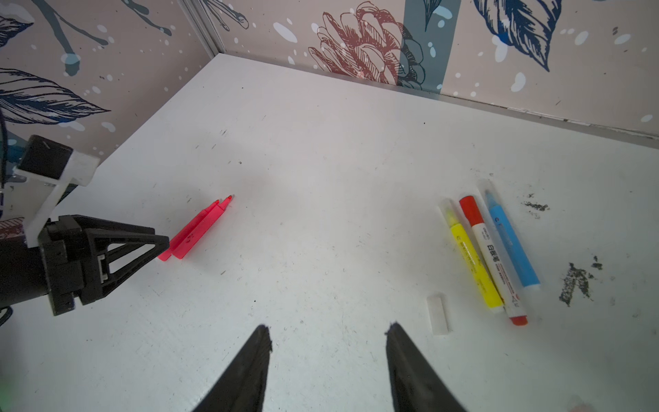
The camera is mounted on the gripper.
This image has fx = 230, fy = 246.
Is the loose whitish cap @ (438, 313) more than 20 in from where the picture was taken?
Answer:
no
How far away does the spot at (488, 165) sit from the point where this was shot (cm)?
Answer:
33.8 cm
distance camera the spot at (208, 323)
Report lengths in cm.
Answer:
30.8 cm
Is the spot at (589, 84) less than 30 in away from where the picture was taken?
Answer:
yes
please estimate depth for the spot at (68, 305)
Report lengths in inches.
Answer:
8.3 in
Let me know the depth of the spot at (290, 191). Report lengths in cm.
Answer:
38.3 cm
